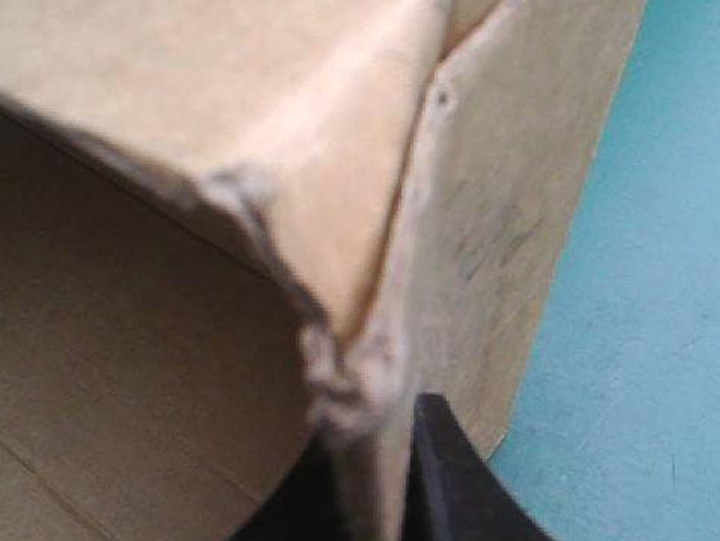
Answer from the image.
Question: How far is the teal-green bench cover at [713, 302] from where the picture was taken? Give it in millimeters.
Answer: 258 millimeters

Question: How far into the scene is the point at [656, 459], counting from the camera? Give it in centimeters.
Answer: 23.6 centimeters

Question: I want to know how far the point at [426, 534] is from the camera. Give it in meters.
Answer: 0.083 meters

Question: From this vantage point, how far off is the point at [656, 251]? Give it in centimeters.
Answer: 27.0 centimeters

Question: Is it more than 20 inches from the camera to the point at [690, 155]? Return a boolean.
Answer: false

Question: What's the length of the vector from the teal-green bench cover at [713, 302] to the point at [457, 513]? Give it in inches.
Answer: 8.2 inches

